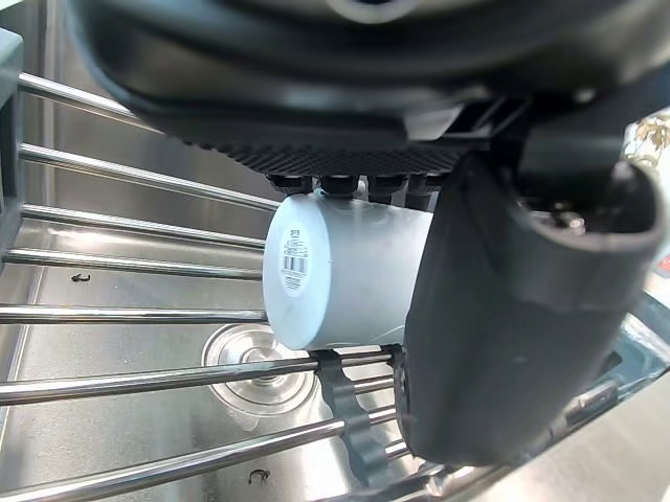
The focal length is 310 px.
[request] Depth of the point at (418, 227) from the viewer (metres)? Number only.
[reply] 0.117
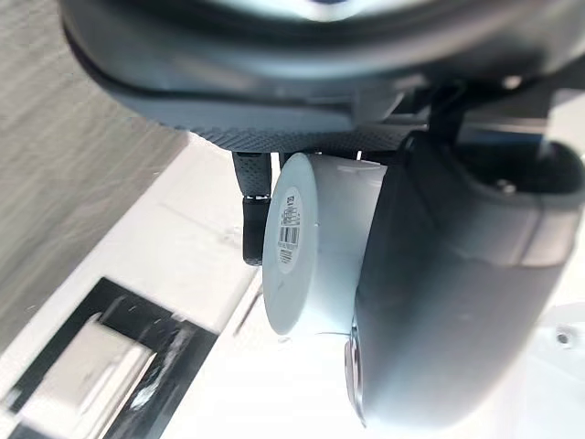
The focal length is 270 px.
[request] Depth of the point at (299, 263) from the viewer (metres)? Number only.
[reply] 0.079
